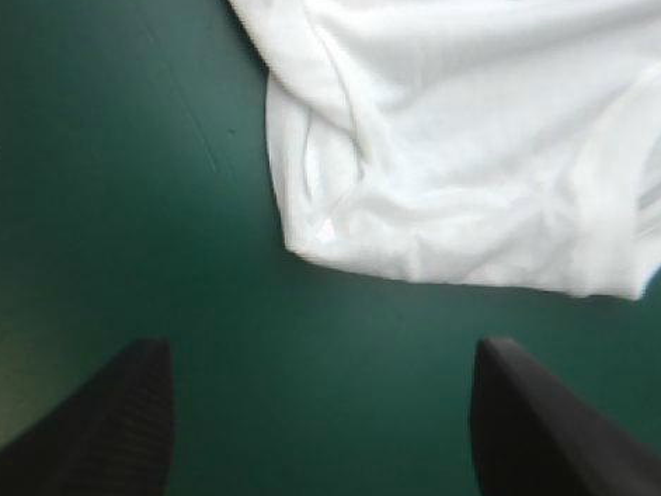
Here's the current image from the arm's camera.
In camera coordinates, pixel (6, 0) has a depth of 10.1 inches.
The range from the camera to pixel (514, 269) is 11.3 inches.
A straight line from pixel (14, 470) to pixel (235, 349) would be 7.8 inches long.
Out of pixel (14, 470) and pixel (567, 374), closest to the camera is pixel (14, 470).
In this image, the depth of pixel (235, 349) is roughly 10.9 inches.
The depth of pixel (389, 87) is 10.9 inches.
